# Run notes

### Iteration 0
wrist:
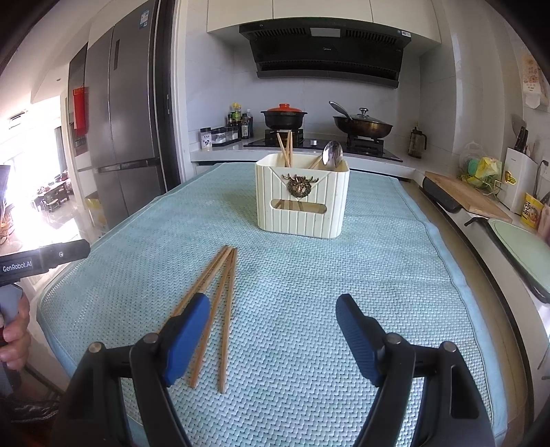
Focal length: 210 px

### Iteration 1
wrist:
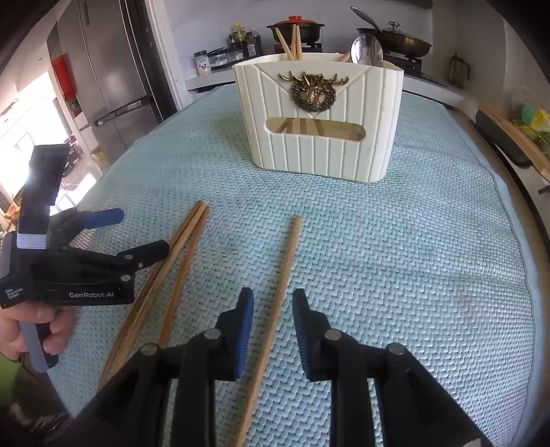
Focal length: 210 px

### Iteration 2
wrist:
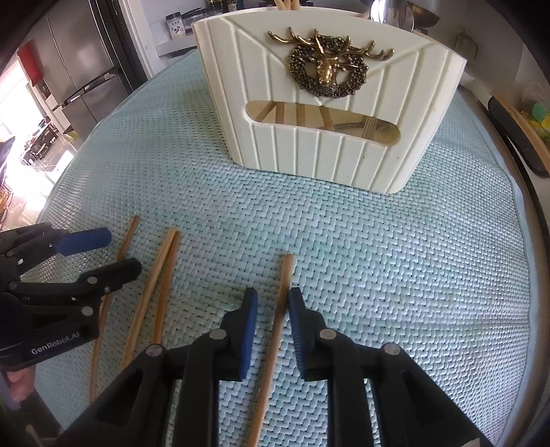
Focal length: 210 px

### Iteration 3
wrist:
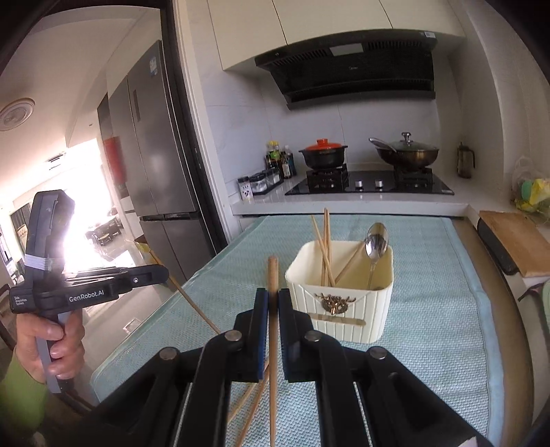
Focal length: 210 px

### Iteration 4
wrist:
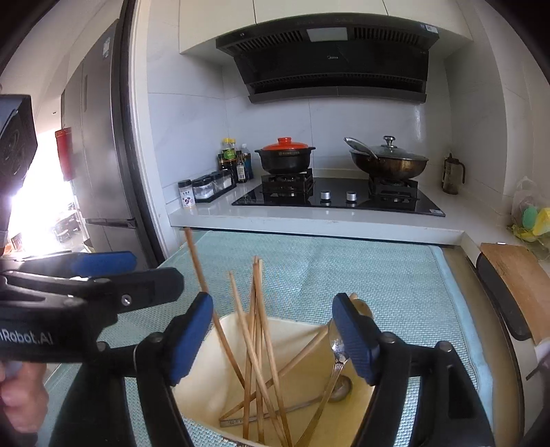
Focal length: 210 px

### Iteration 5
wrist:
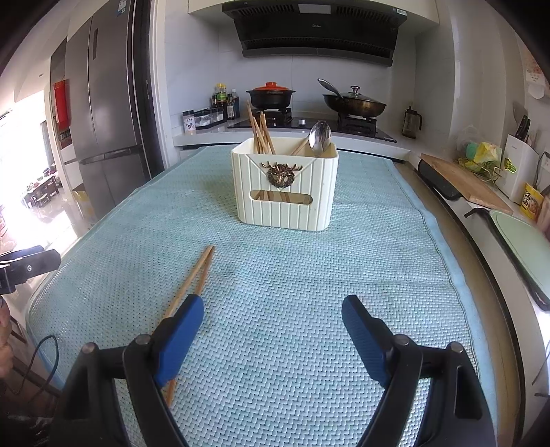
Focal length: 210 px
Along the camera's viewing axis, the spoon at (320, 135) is 34 cm out.
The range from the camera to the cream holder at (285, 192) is 31 cm.
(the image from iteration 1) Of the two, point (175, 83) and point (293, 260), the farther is point (175, 83).
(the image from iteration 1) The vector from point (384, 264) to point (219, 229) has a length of 15 cm.
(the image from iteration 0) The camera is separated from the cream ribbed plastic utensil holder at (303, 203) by 35 cm.
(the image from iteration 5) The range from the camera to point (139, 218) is 39 cm.
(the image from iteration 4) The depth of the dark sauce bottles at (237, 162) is 105 cm.
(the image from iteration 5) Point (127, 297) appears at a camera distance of 24 cm.
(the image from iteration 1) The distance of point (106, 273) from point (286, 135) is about 20 cm.
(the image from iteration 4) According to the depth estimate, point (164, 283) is 9 cm from the camera.
